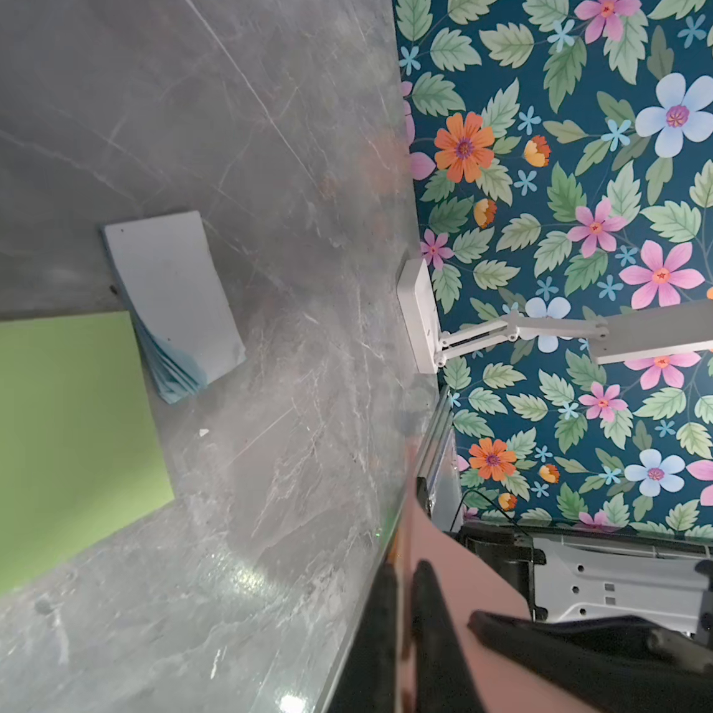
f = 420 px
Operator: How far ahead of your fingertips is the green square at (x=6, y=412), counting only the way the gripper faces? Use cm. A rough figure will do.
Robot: 5cm
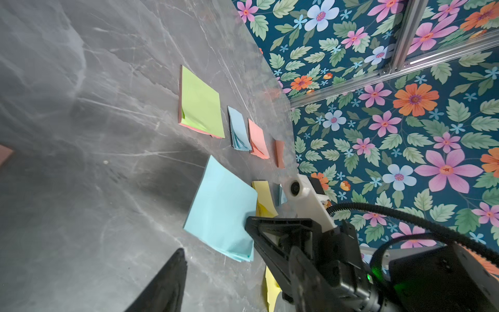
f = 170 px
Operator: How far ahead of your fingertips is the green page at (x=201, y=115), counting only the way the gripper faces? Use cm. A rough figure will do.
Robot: 17cm
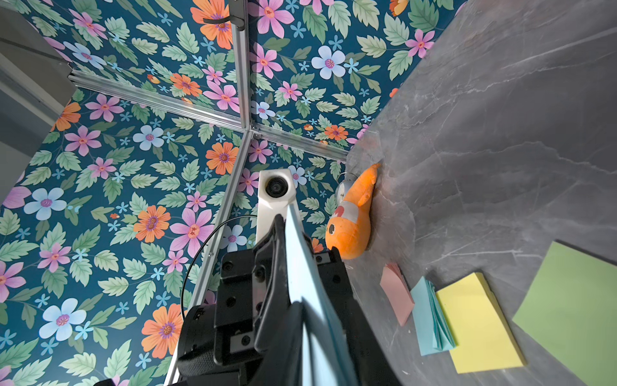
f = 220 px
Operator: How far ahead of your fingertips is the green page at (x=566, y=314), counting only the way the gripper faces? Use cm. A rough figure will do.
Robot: 5cm
